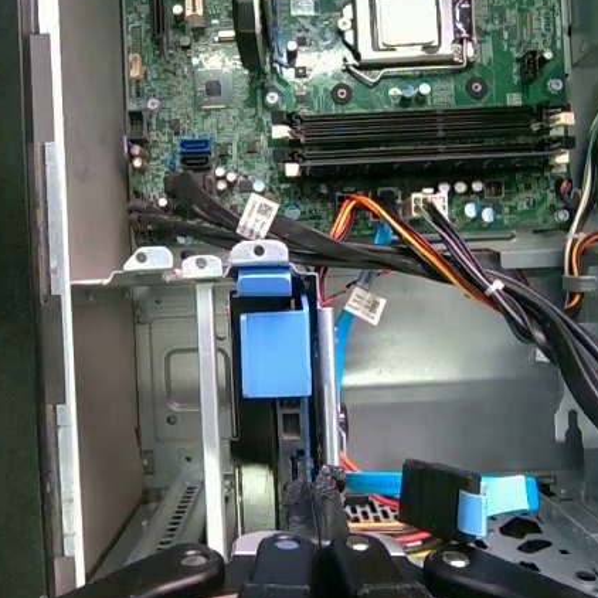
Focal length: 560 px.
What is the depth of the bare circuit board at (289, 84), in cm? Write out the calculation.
Actual size ≈ 24.2 cm
Opposite edges: (128, 84), (564, 84)
Apparent size = 564 − 128 = 436 px
Distance from the camera = focal length × actual size / apparent size = 560 × 24.2 / 436 = 31.1 cm
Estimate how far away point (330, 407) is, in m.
0.183
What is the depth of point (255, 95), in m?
0.311
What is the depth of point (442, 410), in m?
0.327
